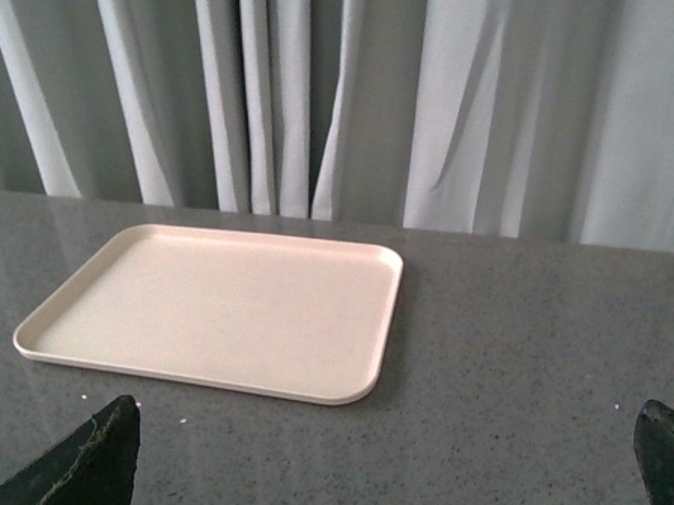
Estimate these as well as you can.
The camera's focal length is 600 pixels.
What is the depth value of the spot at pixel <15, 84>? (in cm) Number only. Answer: 69
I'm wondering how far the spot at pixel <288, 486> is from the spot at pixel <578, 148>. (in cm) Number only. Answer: 44
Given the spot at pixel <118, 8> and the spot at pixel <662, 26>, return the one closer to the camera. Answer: spot at pixel <662, 26>
